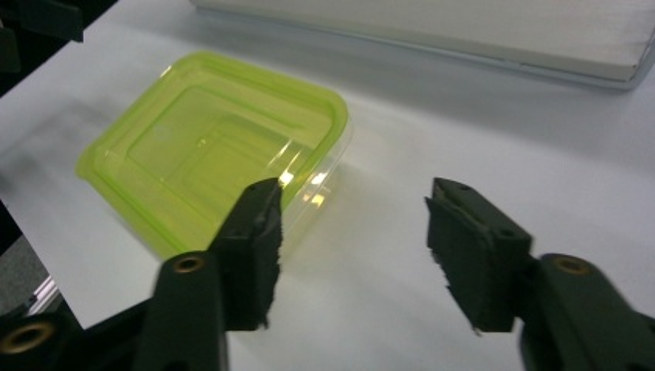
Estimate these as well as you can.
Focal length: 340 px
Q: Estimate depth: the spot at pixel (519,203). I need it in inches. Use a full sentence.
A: Looking through the camera, the spot at pixel (519,203) is about 6 in away.
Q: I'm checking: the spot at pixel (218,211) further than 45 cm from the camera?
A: No.
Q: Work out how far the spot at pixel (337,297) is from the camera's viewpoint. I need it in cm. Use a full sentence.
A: The camera sees the spot at pixel (337,297) at a depth of 17 cm.
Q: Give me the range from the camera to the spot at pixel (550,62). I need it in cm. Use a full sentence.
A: The spot at pixel (550,62) lies at roughly 19 cm from the camera.
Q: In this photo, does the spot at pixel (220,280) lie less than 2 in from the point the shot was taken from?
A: No.
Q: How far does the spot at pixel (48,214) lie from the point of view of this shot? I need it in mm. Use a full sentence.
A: The camera sees the spot at pixel (48,214) at a depth of 269 mm.
